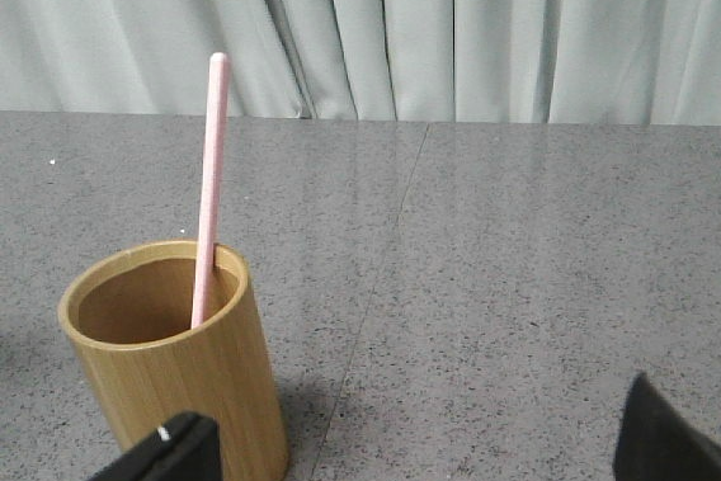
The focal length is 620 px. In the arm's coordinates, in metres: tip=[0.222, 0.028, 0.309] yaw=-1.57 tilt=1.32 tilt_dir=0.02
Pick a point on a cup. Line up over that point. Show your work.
Cup: pixel (154, 368)
Spot straight below the gripper: below the picture
Error right in the picture ≈ -0.112 m
Error up in the picture ≈ 0.113 m
Picture right, in the arm's axes = (cos(yaw), sin(yaw)) = (cos(-1.57), sin(-1.57)) = (0.001, -1.000)
Picture up, in the arm's axes = (-sin(yaw), cos(yaw)) = (1.000, 0.001)
Move = error right * picture right + error up * picture up = -0.112 * (0.001, -1.000) + 0.113 * (1.000, 0.001) = (0.113, 0.112) m
New position = tip + move = (0.222, 0.028) + (0.113, 0.112) = (0.335, 0.140) m
Length of the move = sqrt(0.113^2 + 0.112^2) = 0.159 m
Already lined up (within 0.02 m)? 0.159 >= 0.02, so no
